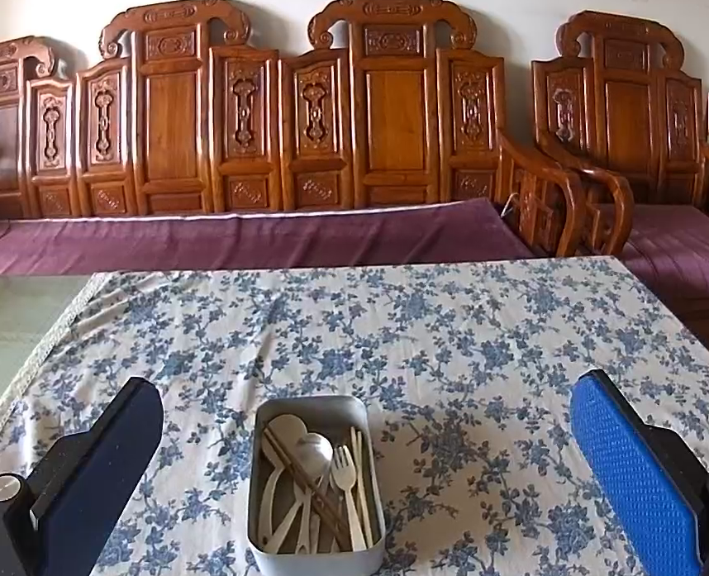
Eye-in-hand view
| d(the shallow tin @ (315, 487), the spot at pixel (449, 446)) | 16.6 centimetres |
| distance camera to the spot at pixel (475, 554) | 43.8 centimetres |
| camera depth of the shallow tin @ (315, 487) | 50.1 centimetres |
